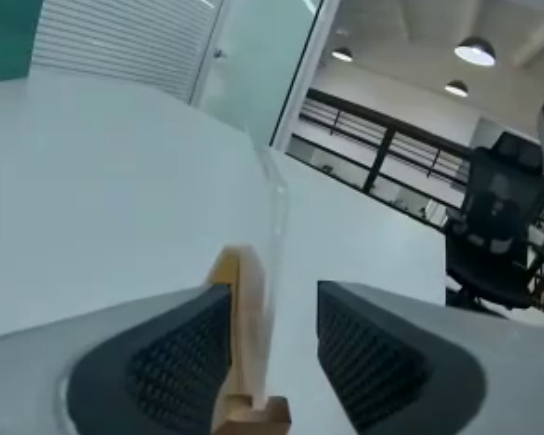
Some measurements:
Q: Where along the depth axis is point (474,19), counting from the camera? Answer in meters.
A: The depth is 3.239m.
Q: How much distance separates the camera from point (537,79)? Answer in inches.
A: It's 133.9in away.
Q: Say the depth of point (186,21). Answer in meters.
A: About 0.922m from the camera.
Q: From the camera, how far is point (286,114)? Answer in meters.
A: Estimated at 2.069m.
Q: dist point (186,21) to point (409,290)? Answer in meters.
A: 1.173m
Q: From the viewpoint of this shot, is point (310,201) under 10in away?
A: no
